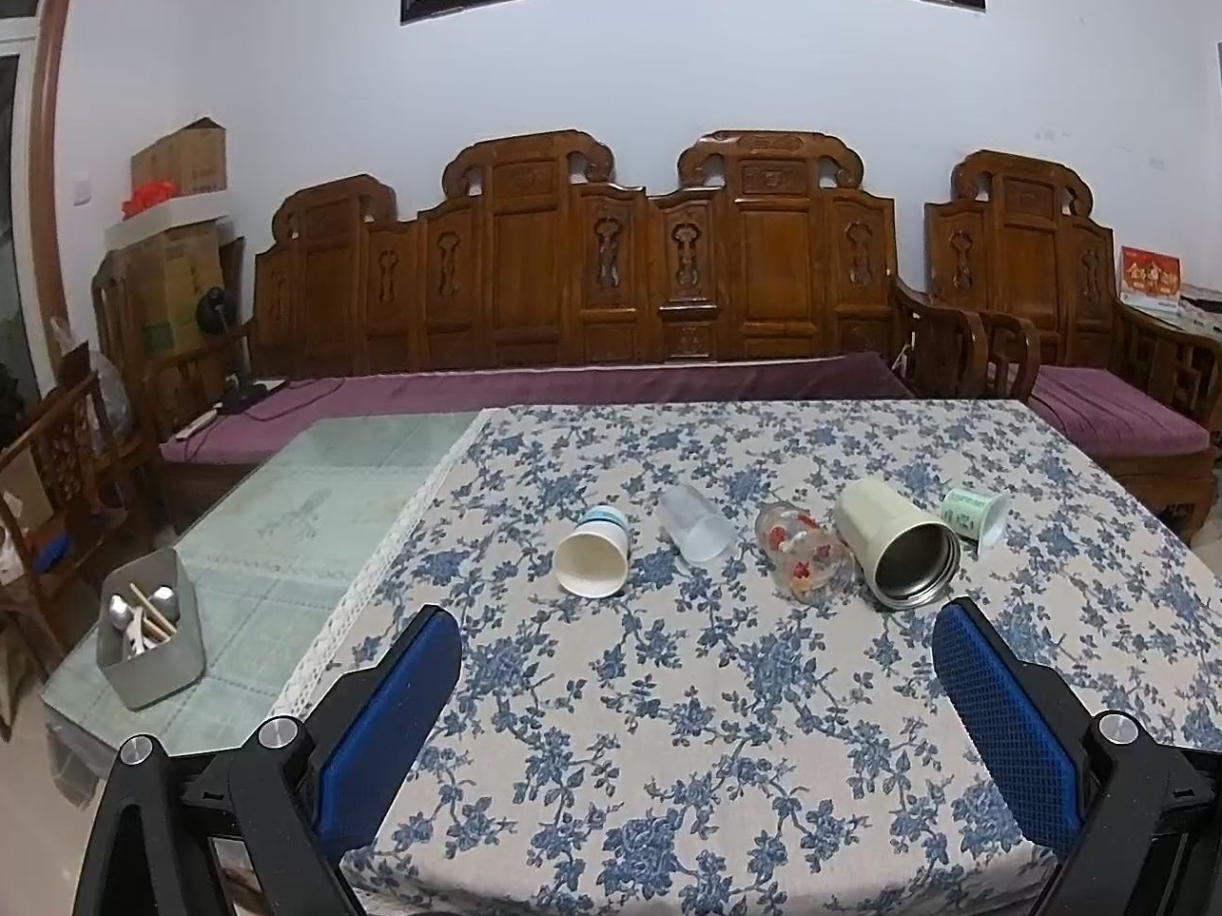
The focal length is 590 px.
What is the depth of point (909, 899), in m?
0.269
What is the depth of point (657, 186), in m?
1.565
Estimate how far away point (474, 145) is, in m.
1.489
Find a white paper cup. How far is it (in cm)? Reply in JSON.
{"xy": [590, 561], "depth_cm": 53.3}
